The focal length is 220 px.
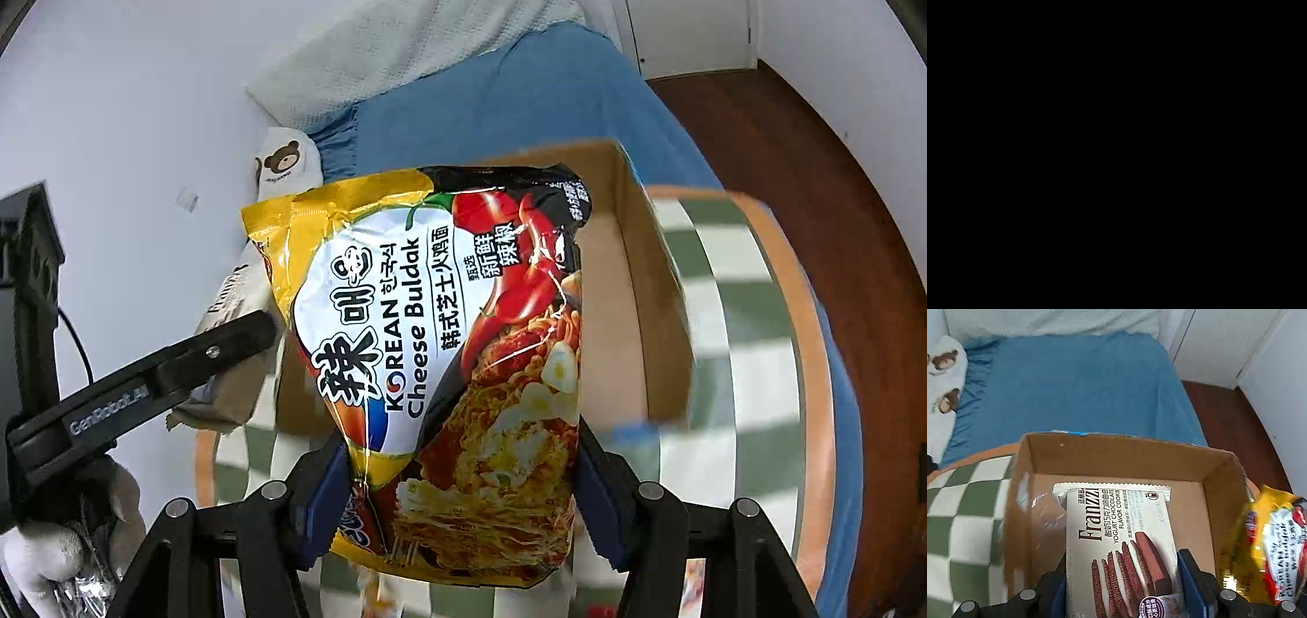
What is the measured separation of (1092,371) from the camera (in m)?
1.013

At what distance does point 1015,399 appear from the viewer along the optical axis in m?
0.866

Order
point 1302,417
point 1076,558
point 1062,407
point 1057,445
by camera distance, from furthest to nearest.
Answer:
1. point 1302,417
2. point 1062,407
3. point 1057,445
4. point 1076,558

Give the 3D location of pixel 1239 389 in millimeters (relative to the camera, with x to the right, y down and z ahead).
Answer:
(1260, -830, 1919)

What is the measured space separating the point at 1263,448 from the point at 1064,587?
2.039 m

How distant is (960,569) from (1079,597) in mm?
269

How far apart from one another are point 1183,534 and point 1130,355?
1.099m

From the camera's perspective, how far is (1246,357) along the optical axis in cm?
157.6

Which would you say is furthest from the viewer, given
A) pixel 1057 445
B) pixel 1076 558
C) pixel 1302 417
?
pixel 1302 417

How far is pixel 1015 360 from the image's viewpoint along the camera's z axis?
994 millimetres

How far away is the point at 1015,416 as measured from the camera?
81.9cm

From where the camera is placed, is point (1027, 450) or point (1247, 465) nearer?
point (1027, 450)

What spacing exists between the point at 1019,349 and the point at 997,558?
3.953ft

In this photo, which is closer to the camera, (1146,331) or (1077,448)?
(1077,448)

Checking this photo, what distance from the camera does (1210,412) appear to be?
167.4 centimetres

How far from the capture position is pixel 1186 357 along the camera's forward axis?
158.6 cm

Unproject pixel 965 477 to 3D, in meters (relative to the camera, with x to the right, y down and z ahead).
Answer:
(-0.291, 0.015, 0.343)

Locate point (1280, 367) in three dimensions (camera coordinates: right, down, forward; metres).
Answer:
(1.376, -0.906, 1.346)

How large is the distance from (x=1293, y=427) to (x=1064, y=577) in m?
1.984

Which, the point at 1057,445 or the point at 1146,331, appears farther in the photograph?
the point at 1146,331

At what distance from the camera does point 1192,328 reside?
1339 mm

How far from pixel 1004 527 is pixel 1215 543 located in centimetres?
32.2

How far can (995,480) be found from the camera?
1.075 ft
